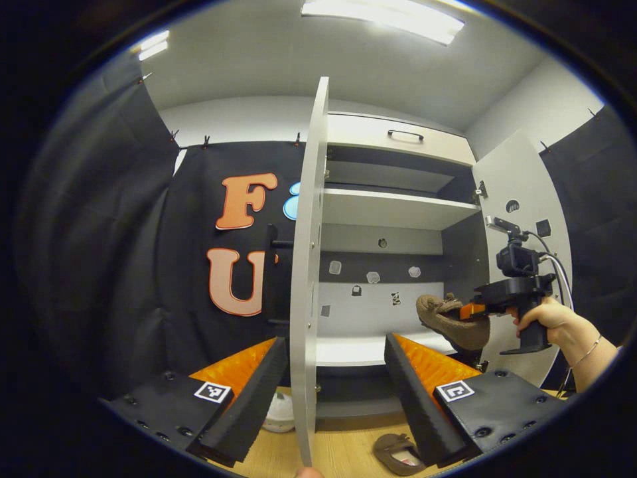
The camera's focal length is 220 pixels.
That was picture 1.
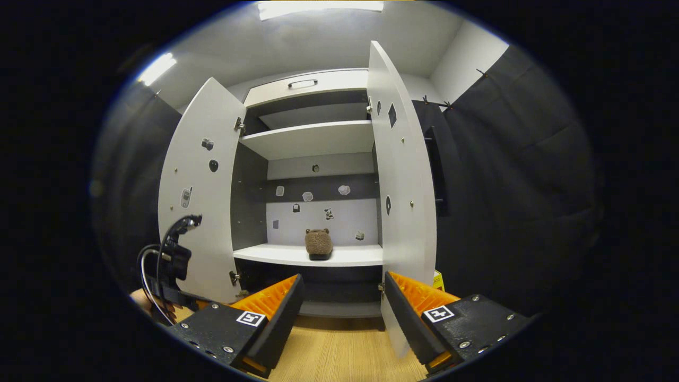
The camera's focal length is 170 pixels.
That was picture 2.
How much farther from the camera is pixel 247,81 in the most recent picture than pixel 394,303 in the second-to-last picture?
111.4 centimeters
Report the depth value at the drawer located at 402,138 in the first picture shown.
roughly 56.1 centimeters
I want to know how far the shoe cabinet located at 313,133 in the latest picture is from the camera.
roughly 59.3 centimeters
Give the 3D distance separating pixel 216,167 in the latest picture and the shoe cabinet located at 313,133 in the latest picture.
roughly 37.2 centimeters
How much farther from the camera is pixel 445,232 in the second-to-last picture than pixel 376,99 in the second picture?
37.6 centimeters
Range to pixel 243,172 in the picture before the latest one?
roughly 97.9 centimeters
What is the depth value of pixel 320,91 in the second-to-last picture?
roughly 26.5 centimeters
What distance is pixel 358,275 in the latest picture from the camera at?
roughly 69.4 centimeters
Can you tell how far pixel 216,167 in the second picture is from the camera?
roughly 41.8 centimeters
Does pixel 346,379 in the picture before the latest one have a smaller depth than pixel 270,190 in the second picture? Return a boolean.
true
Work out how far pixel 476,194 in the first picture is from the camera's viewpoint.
roughly 51.1 centimeters
